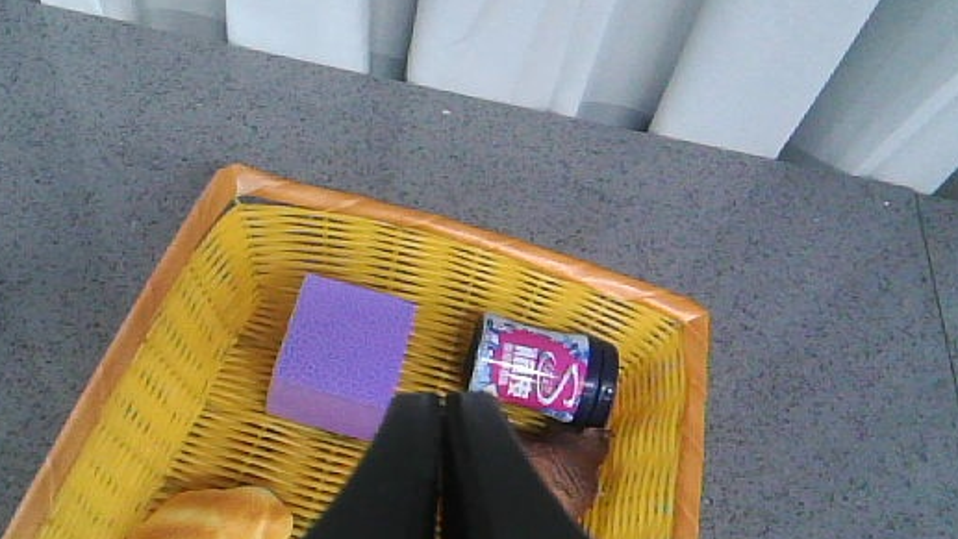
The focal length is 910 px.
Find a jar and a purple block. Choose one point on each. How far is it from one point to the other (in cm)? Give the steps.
Jar: at (556, 375), depth ≈ 48.6 cm
Purple block: at (340, 365), depth ≈ 44.8 cm
Difference across the image ≈ 11.2 cm
Depth difference = 48.6 - 44.8 = 3.8 cm
Distance = sqrt(difference across the image^2 + depth difference^2) = sqrt(11.2^2 + 3.8^2) = 11.8 cm
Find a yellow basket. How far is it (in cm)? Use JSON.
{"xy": [165, 421], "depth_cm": 45.5}
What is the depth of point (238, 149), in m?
0.59
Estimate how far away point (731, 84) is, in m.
0.61
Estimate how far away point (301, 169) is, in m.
0.59
